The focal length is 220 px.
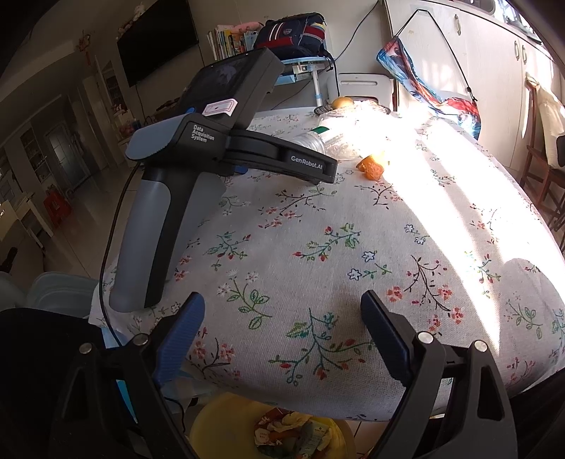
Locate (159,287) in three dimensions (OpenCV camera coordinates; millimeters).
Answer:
(-87, 36, 133)

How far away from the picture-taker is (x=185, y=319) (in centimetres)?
8.6

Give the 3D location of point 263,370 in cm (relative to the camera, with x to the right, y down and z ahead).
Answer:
(-1.0, 7.1, 10.0)

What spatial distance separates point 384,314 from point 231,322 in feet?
0.28

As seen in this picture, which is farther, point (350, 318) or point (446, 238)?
point (446, 238)

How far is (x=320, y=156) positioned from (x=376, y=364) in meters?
0.13

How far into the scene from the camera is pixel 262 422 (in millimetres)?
323

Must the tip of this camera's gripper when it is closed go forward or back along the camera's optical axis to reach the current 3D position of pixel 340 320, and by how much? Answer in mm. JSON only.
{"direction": "back", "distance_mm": 19}

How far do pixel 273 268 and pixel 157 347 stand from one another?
9.6 centimetres

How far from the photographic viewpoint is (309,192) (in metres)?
0.21

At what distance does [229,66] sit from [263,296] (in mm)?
172

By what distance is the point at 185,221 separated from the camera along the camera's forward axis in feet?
0.46

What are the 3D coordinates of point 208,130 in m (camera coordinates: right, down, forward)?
(-0.040, -0.058, 0.102)

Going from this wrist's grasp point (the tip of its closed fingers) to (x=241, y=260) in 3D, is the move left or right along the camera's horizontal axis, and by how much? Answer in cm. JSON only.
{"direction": "left", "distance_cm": 3.1}

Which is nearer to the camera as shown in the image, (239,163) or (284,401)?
(284,401)

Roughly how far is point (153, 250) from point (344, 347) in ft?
0.42

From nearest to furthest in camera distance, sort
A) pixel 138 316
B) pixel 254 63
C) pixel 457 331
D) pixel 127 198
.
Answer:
1. pixel 457 331
2. pixel 254 63
3. pixel 138 316
4. pixel 127 198

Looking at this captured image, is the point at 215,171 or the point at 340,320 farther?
the point at 215,171

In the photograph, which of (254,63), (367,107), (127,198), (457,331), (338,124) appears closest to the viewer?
(457,331)

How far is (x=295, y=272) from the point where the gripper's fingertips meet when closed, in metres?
0.02

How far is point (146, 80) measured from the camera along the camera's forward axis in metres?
1.49

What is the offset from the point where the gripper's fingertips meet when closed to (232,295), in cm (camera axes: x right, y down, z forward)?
(-3.4, 0.2, 0.7)

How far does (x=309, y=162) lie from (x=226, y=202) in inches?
4.42

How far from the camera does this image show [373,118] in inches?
9.28

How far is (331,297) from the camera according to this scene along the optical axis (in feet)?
0.41

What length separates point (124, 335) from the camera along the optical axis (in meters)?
0.16

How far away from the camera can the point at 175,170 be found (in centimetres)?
12.0
